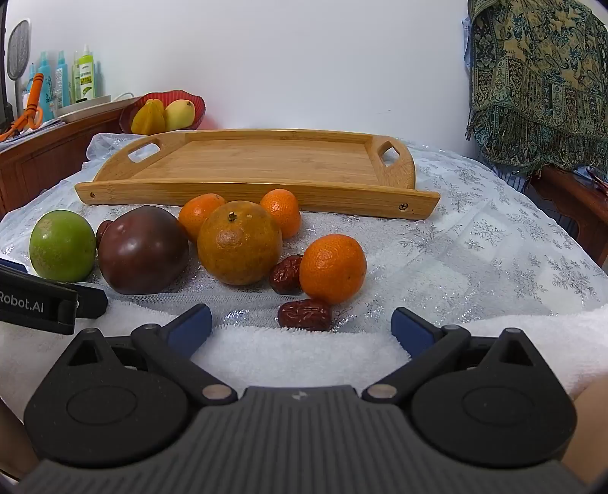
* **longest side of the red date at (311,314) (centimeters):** 2.8
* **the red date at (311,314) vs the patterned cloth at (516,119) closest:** red date
